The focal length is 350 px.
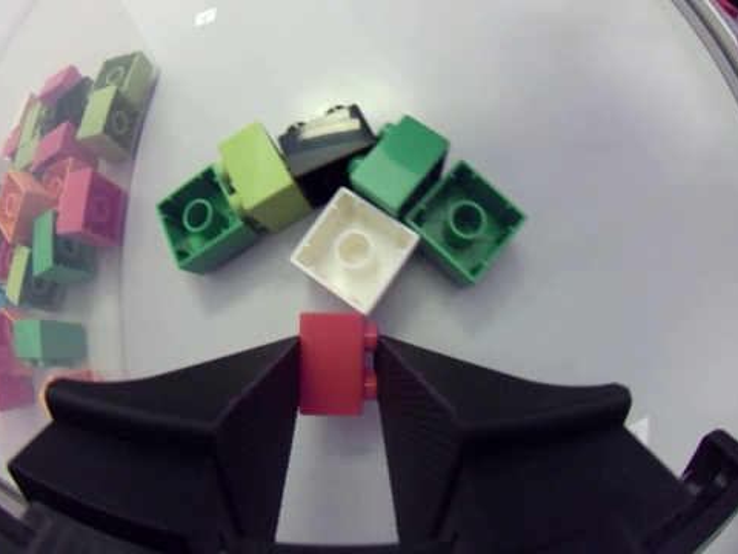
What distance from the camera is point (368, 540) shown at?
0.119 m

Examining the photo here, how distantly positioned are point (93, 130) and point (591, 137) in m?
0.236

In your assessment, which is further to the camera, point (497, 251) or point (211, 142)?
point (211, 142)

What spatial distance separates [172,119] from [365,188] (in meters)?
0.129

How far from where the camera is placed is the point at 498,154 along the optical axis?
139 mm

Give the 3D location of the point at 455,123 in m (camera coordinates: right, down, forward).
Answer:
(0.040, -0.067, 0.142)

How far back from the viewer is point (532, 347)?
127 millimetres

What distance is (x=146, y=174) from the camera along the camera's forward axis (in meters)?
0.150

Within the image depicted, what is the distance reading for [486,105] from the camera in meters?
0.143

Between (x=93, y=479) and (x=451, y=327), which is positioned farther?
(x=451, y=327)

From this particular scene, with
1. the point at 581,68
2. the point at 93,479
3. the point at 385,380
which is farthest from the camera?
the point at 581,68

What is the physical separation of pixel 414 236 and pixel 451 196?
0.024m

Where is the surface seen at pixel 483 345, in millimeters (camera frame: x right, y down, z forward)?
(45, 27, 129)

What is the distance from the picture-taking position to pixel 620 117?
138 mm

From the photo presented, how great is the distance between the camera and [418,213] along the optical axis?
116 mm

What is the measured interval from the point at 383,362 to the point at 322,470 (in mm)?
66

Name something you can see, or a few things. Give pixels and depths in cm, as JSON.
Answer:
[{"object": "lime brick", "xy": [263, 174], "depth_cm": 11.1}, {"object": "black brick", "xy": [326, 142], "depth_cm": 11.1}, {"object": "white brick", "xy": [352, 248], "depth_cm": 11.6}, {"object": "red brick", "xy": [332, 365], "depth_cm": 10.5}]

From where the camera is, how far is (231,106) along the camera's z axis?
0.152 metres
